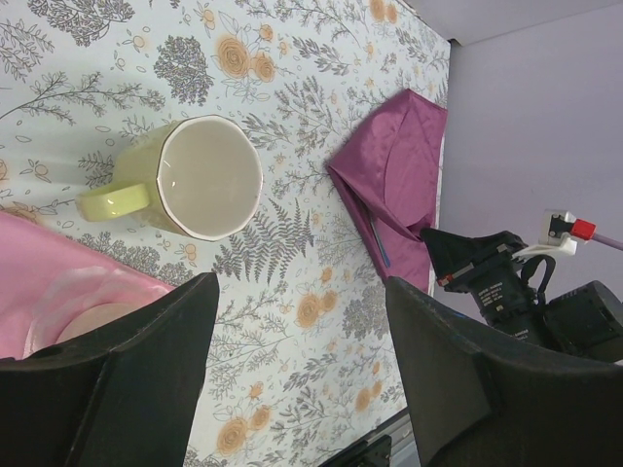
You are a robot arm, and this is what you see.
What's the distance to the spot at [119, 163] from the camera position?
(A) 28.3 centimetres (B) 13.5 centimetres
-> A
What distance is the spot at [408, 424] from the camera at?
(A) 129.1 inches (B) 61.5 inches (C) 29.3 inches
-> C
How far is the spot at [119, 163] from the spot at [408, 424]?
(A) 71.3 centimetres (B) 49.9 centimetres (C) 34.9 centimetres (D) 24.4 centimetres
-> A
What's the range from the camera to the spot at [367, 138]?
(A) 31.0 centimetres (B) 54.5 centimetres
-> B
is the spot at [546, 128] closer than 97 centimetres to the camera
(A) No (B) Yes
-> B
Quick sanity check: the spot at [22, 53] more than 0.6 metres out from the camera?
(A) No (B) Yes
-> A
